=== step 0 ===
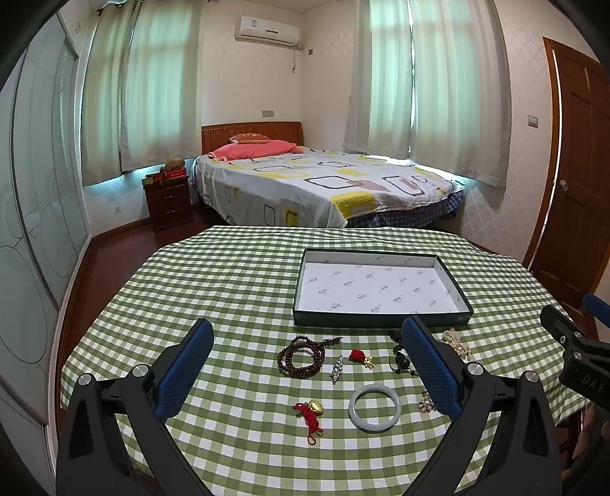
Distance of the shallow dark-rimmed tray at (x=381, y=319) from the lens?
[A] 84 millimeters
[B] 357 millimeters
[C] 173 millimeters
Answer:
[B] 357 millimeters
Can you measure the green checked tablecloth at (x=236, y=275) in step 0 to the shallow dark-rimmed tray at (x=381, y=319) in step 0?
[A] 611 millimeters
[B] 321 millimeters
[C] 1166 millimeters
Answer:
[B] 321 millimeters
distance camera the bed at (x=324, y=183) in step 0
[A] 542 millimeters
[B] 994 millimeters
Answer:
[B] 994 millimeters
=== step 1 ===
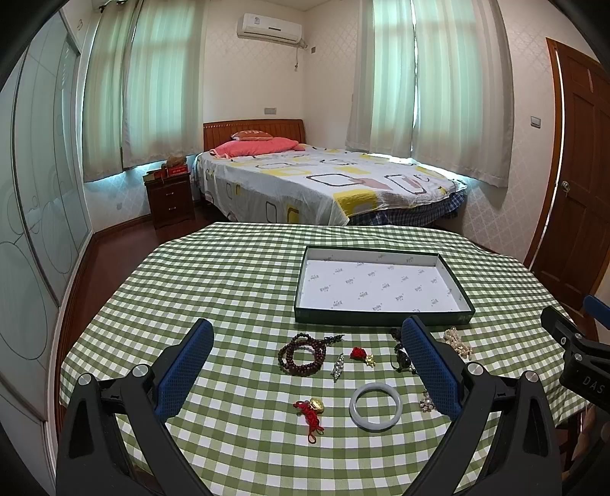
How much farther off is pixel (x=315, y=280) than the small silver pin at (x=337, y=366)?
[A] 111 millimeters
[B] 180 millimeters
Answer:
[B] 180 millimeters
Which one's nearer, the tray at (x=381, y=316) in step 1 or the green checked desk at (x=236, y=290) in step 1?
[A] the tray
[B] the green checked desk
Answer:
[A] the tray
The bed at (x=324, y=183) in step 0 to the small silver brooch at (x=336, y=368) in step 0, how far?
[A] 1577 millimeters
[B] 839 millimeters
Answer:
[B] 839 millimeters
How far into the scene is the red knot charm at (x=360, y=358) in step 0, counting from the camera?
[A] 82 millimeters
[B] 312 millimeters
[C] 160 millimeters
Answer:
[B] 312 millimeters
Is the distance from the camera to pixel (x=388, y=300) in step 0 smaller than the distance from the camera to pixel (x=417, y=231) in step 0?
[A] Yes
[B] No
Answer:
[A] Yes
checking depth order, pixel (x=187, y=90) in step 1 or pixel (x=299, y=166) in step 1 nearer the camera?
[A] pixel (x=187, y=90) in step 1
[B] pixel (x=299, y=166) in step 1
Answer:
[B] pixel (x=299, y=166) in step 1
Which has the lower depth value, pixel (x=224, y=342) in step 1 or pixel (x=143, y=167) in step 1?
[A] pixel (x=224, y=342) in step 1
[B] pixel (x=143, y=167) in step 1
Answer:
[A] pixel (x=224, y=342) in step 1
